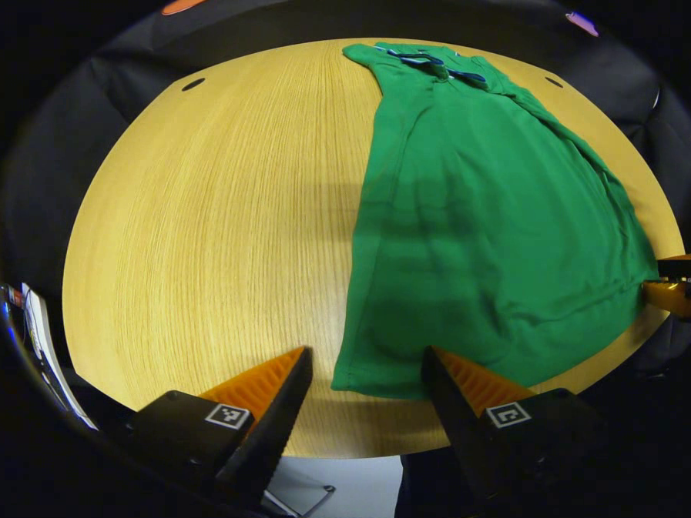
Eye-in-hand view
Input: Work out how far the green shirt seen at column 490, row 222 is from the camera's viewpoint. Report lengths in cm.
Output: About 15.3 cm.
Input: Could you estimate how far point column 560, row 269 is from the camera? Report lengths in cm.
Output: About 13.5 cm.
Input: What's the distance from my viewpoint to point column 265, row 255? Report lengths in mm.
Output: About 172 mm.
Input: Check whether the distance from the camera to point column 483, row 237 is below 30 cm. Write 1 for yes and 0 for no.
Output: 1
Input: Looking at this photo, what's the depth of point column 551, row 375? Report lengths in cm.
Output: About 11.4 cm.
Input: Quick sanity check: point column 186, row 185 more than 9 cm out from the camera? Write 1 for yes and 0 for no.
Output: 1
